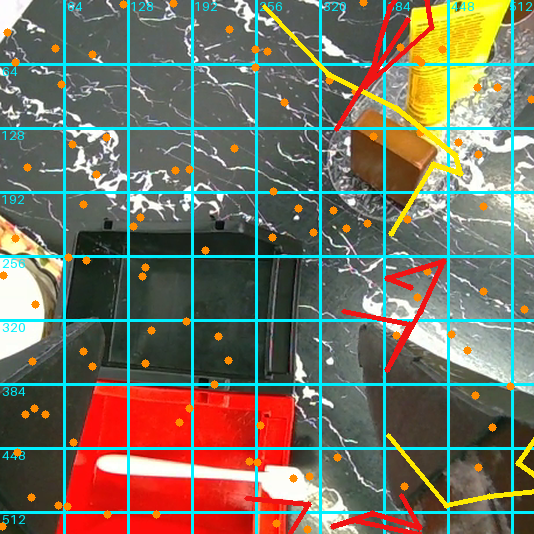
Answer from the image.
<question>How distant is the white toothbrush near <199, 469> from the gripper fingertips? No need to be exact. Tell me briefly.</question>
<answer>23 centimetres in a straight line.</answer>
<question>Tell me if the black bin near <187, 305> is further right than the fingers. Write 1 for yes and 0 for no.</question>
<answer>0</answer>
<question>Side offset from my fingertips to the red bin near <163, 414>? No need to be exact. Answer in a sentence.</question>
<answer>That's 6 centimetres left.</answer>
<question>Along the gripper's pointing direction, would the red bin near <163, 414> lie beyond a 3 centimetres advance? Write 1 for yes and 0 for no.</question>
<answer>1</answer>
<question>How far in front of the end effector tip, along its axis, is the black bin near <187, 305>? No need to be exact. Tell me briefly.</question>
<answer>Estimated 16 centimetres.</answer>
